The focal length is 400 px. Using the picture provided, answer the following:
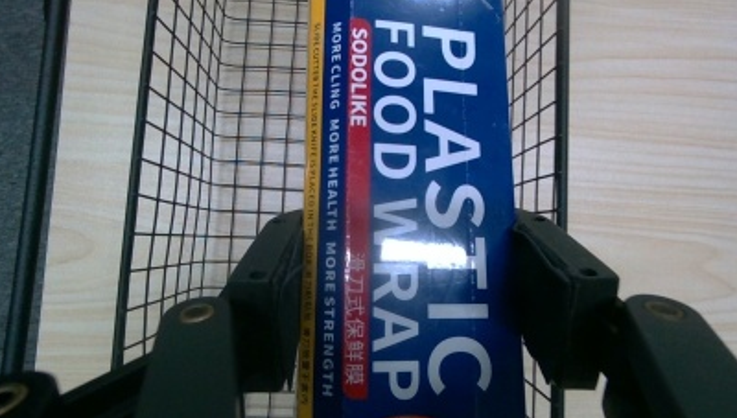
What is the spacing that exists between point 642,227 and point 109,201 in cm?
29.0

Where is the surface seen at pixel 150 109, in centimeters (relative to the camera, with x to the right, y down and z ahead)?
(-11.8, -5.4, 21.4)

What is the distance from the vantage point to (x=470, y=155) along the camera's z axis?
9.4cm

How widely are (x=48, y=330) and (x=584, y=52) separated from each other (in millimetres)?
325

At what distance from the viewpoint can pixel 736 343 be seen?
0.221 metres

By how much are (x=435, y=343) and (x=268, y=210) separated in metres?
0.148

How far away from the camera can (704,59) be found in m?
0.232

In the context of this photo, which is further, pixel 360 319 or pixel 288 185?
pixel 288 185

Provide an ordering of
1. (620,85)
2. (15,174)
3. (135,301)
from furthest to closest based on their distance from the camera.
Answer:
1. (15,174)
2. (620,85)
3. (135,301)

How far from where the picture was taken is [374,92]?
93mm

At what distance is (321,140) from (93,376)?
198 millimetres

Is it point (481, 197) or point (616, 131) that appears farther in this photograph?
point (616, 131)

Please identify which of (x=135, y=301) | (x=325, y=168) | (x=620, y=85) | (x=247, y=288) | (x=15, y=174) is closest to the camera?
(x=247, y=288)

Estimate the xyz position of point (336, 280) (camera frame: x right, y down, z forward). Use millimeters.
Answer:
(-7, 15, 84)

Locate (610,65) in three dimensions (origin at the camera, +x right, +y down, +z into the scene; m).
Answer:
(0.138, -0.082, 0.228)

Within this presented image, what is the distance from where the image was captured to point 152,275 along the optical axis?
20.6 cm

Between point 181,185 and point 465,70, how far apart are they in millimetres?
167

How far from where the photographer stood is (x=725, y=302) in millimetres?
222

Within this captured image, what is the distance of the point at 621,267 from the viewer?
0.220 meters

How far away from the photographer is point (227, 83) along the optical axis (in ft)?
0.707

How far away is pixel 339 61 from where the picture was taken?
0.095m

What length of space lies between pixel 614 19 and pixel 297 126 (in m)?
0.192
